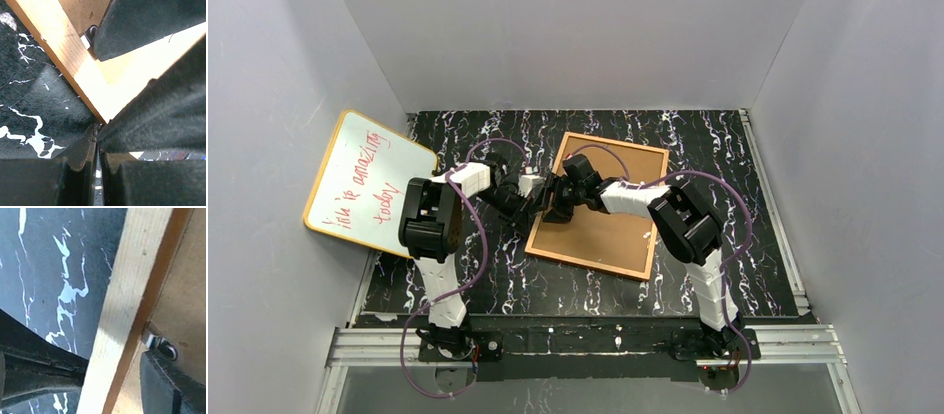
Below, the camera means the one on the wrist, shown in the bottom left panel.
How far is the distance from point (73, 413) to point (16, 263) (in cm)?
10.8

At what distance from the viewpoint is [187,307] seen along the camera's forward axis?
0.13m

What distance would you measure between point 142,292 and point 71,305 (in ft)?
0.27

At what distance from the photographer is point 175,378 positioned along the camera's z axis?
10.9 cm

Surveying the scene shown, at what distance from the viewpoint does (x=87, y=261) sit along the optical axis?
180 millimetres

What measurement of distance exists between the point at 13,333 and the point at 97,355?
3.8cm

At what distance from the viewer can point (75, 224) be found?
176 millimetres

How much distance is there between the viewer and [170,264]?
0.12 metres

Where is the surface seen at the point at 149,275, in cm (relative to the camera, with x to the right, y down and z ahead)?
(1.5, -1.1, 12.6)

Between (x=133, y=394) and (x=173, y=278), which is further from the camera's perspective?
(x=133, y=394)

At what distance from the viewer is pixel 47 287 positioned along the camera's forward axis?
22.1 centimetres

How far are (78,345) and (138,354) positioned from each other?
2.81 inches

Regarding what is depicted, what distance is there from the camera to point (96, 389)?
187mm

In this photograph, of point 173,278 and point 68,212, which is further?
point 68,212

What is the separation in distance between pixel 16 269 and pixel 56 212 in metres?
0.07

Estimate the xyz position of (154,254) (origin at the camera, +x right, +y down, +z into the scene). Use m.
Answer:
(0.016, -0.017, 0.121)

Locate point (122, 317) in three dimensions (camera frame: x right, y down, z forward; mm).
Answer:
(7, 3, 146)

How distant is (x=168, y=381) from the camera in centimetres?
10.6

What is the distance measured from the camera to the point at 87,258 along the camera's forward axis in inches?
7.04
